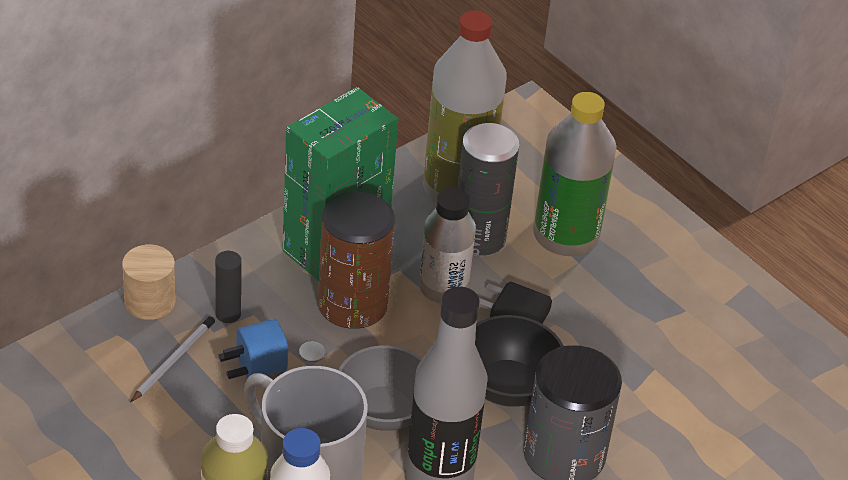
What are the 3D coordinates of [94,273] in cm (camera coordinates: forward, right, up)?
(240.9, -38.7, -3.9)

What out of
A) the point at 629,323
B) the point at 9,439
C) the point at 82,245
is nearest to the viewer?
the point at 9,439

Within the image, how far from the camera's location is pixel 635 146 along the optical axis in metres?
3.410

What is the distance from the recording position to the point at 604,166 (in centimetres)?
192.9

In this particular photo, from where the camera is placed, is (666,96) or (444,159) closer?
(444,159)

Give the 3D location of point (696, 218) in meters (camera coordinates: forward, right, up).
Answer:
(2.054, 0.273, 0.022)

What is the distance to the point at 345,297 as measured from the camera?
1883mm

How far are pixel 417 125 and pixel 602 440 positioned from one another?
1687mm

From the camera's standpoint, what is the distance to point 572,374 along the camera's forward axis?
1.749m

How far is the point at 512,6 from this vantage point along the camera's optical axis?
11.970 feet

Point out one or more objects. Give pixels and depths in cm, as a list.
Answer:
- bowl [385, 384]: 186.5 cm

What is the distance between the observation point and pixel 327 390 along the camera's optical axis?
177.2 centimetres

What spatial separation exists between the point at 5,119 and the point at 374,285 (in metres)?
0.511

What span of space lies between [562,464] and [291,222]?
0.363 metres

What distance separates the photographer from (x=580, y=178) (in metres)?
1.930

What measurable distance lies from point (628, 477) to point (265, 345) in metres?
0.344

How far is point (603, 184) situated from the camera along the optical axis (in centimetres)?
194.8

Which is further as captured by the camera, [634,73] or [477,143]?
[634,73]
